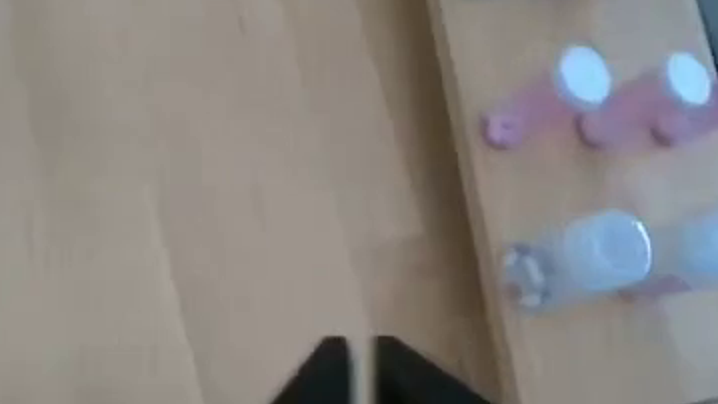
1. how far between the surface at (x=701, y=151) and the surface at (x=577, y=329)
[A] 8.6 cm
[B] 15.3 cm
B
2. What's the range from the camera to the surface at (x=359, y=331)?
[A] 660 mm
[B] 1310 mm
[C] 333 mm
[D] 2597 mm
C
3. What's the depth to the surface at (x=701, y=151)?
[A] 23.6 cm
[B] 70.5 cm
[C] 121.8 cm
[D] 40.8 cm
D
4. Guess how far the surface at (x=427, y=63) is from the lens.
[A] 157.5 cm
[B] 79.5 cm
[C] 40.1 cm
C
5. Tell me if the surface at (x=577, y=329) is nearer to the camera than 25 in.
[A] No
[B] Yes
B
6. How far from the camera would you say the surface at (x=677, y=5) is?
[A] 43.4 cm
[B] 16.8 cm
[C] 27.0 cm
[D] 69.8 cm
A
